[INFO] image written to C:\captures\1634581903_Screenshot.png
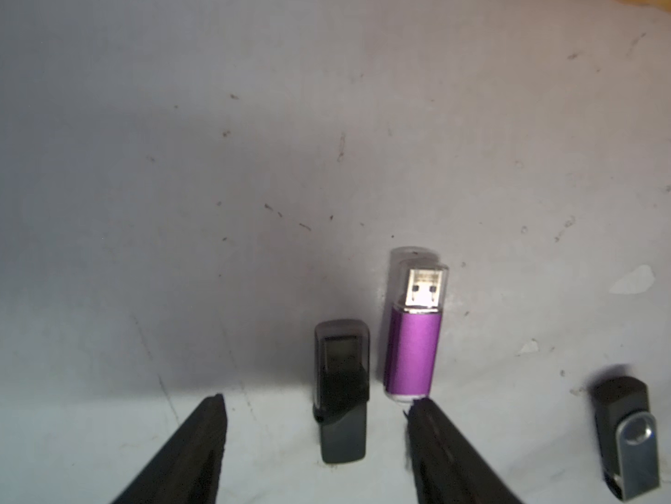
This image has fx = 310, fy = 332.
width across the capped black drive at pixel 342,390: 1.9 centimetres
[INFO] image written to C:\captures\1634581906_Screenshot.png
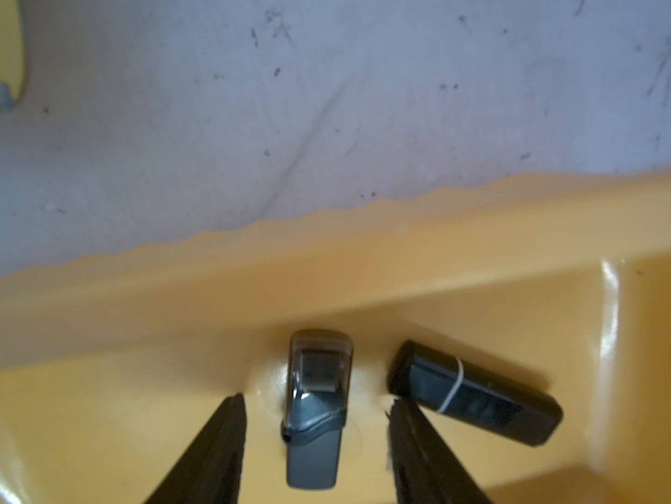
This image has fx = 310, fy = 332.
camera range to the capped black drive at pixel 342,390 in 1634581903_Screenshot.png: 10.9 centimetres
